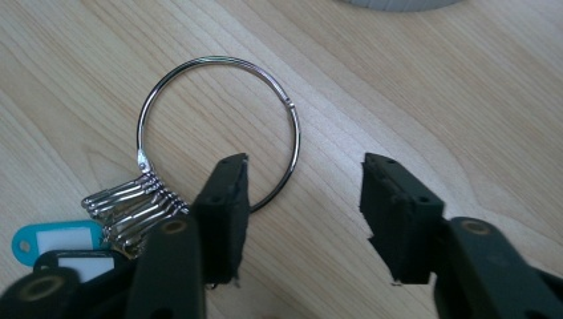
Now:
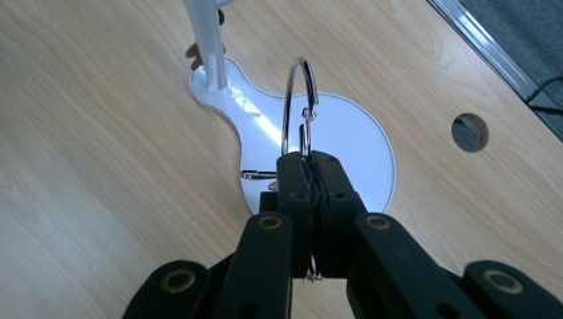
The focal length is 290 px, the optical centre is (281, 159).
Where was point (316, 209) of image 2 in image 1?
on the gripper
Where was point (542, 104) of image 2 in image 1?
out of view
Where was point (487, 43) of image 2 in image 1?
out of view
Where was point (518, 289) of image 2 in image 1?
on the gripper
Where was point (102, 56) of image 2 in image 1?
out of view
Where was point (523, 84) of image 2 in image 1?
out of view
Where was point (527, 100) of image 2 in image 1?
out of view
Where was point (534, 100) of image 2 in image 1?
out of view
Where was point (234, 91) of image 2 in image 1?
out of view
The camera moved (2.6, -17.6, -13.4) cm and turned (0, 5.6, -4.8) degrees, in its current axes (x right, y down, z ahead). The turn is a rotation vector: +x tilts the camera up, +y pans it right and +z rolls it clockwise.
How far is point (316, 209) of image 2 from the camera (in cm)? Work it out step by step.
Match in image 1: it moves with the camera, so can't triangulate
Depth ≈ 8.8 cm
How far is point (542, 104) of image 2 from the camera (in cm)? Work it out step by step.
Match in image 1: out of view, so can't triangulate
Depth ≈ 106.9 cm
